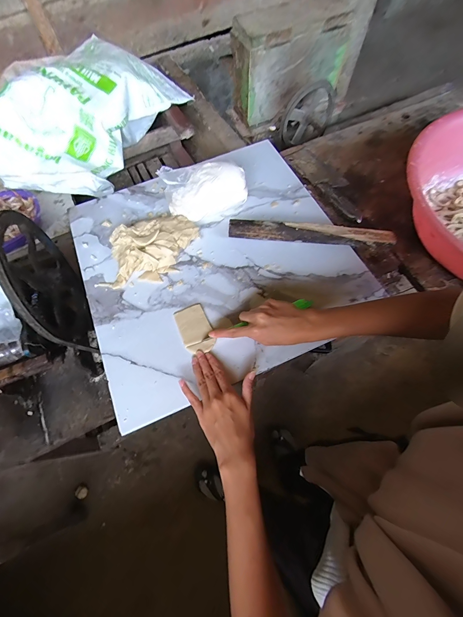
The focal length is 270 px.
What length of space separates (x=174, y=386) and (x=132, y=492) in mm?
982

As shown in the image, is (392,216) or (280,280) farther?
(392,216)

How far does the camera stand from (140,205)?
1.978 ft

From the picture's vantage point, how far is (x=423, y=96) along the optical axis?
1881mm

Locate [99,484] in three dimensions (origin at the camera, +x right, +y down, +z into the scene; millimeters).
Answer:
(-526, 705, 1100)

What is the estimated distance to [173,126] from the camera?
3.060 ft

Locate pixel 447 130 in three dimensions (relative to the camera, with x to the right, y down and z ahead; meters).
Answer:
(0.410, -0.337, 0.521)

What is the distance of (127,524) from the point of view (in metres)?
1.101

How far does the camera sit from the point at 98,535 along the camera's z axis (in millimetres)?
1059

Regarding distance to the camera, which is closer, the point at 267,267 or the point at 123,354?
the point at 123,354

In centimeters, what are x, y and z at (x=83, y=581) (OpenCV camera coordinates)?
(-53.1, 97.8, 98.4)

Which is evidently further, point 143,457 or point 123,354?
point 143,457

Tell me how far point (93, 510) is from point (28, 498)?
23.8cm

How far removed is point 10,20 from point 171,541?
2.116m

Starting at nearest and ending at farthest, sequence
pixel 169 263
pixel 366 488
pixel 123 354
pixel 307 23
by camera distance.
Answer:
pixel 366 488 < pixel 123 354 < pixel 169 263 < pixel 307 23

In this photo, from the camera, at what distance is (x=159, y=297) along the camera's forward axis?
505 mm

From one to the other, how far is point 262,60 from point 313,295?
761mm

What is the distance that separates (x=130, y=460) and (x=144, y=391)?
85.3 centimetres

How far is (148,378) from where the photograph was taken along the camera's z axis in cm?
44.9

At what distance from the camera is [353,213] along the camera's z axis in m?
0.559

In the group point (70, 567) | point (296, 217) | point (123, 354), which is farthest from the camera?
point (70, 567)

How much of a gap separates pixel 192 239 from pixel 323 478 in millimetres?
472

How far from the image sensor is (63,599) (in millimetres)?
940
